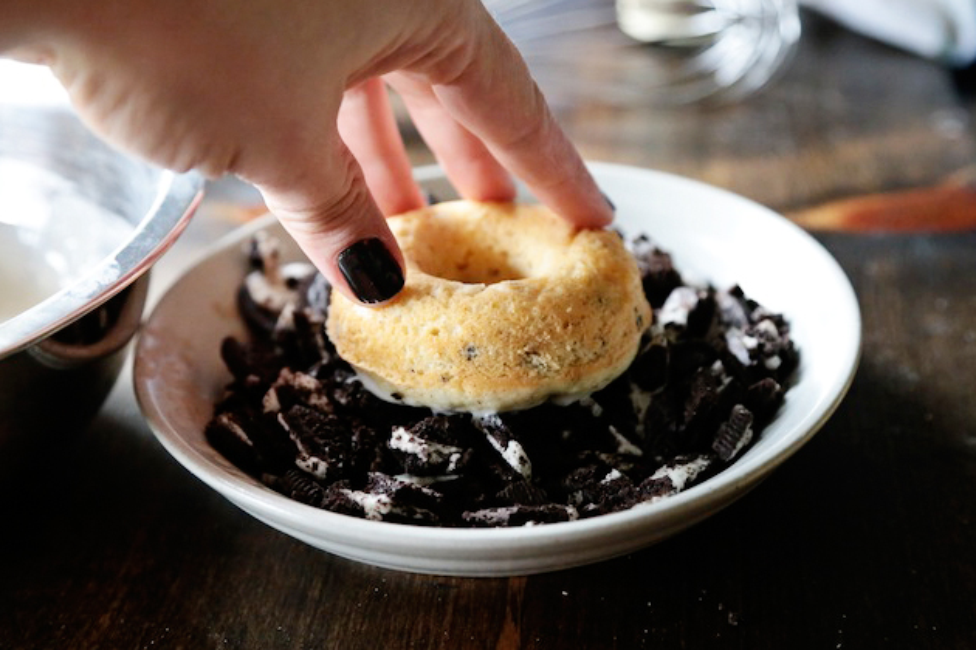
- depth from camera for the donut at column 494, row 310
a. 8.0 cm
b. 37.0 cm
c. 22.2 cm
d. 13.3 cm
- b.
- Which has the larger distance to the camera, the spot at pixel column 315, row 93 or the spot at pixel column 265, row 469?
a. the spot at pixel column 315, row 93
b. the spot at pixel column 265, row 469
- b.
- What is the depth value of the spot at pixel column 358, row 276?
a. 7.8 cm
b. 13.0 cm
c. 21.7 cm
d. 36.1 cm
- d.
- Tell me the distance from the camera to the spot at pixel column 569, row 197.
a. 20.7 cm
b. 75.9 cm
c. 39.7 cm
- c.
